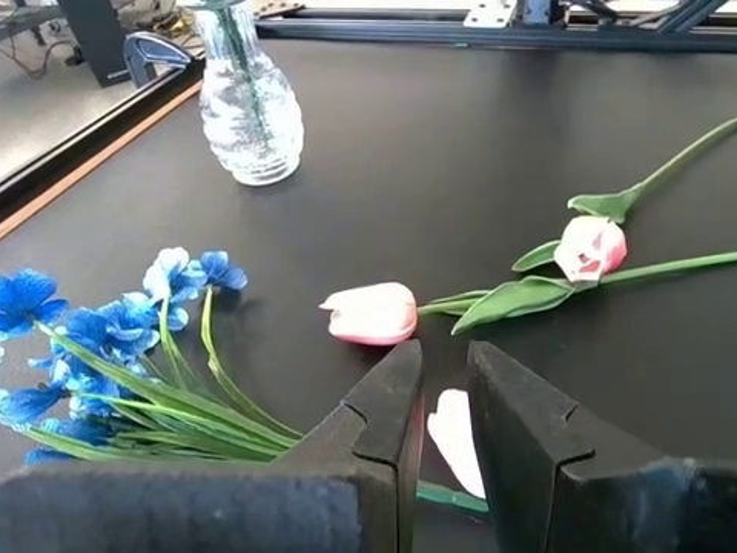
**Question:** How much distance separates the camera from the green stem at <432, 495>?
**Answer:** 20.6 cm.

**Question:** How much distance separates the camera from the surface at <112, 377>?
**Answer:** 22.2 cm.

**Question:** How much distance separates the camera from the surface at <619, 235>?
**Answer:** 26.3 cm.

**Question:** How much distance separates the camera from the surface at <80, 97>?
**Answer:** 316.4 cm.

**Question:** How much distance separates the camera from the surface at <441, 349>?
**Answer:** 26.0 cm.

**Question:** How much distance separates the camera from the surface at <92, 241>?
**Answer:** 37.4 cm.

